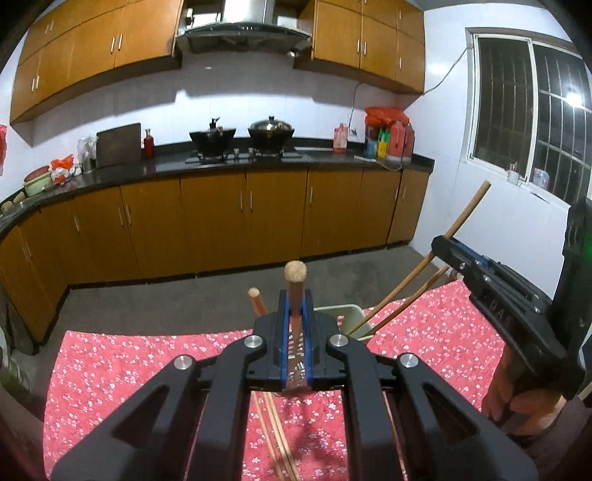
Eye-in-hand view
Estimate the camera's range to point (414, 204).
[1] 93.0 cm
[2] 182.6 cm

2

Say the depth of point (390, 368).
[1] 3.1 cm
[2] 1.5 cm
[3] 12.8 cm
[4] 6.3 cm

4

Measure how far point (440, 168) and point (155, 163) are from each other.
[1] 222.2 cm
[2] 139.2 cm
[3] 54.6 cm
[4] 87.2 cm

1

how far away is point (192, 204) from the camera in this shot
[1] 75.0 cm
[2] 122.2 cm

2

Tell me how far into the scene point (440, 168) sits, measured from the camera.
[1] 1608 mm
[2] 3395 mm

1

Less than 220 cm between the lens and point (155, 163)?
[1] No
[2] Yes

2

